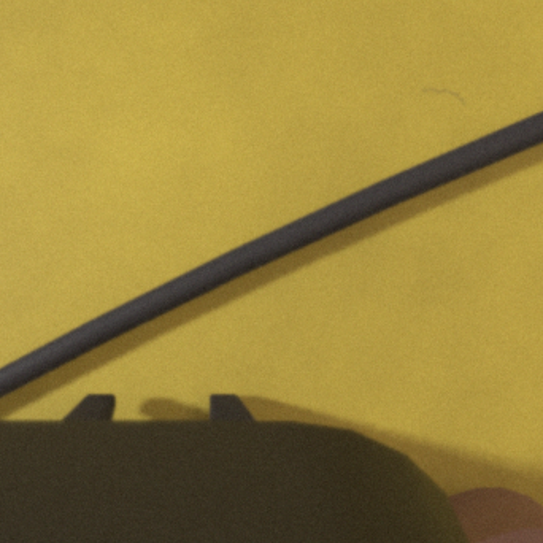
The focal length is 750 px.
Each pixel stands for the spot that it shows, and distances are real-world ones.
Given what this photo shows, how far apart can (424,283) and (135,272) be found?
63 millimetres

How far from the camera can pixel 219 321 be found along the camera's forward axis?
0.166m

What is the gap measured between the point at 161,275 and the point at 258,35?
5.7cm

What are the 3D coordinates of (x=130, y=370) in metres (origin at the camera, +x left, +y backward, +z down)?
(0.032, -0.166, 0.022)

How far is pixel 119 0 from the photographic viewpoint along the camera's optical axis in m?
0.173

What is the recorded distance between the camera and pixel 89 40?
172 millimetres

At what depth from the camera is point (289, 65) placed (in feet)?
0.556

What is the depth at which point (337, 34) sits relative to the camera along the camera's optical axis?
0.170 metres

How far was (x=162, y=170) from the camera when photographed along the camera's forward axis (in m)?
0.169

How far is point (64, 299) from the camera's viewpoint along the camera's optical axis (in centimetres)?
16.8

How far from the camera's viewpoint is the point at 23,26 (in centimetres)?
17.4

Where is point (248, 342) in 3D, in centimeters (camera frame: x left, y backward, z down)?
(0.5, -16.5, 1.6)

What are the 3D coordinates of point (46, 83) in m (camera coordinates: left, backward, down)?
(0.052, -0.172, -0.043)

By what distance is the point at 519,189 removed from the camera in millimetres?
165
